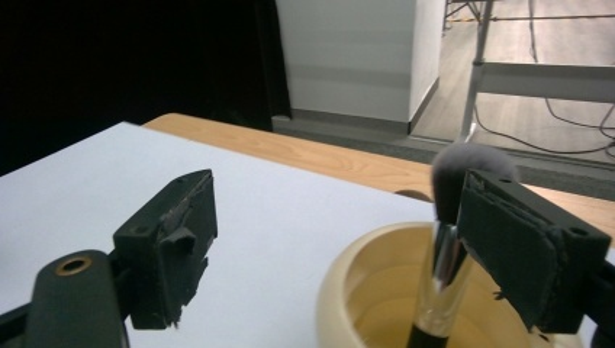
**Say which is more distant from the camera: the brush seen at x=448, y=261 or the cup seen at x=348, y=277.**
The cup.

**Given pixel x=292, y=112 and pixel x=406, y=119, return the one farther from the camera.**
Pixel x=292, y=112.

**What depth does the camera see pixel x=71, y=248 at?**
1.1 ft.

